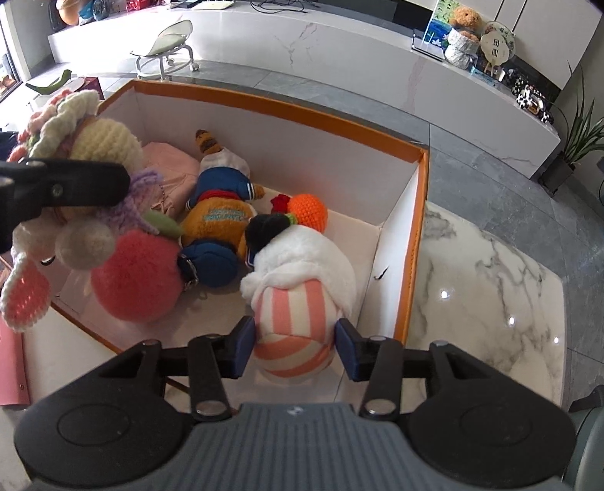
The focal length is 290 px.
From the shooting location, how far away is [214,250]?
205 mm

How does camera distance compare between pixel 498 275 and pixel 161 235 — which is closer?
pixel 161 235

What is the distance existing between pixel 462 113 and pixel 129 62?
1.825m

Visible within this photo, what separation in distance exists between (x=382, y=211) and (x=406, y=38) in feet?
4.110

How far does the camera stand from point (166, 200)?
24.5 centimetres

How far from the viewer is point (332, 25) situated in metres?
0.956

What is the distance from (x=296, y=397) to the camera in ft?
0.686

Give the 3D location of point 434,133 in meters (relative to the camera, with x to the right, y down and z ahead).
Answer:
(0.589, -0.500, 1.121)

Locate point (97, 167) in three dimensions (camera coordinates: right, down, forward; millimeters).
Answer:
(-80, -31, 90)

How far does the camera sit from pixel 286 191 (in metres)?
0.297

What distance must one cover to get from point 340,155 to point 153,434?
0.765 feet

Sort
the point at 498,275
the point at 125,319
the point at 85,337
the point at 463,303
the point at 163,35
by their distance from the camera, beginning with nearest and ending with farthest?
the point at 125,319 < the point at 85,337 < the point at 463,303 < the point at 498,275 < the point at 163,35

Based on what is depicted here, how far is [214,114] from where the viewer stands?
0.772 ft

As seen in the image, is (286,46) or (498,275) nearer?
(498,275)

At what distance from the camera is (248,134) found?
245 mm

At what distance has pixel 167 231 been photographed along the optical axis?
199mm

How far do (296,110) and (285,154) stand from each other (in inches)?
1.97
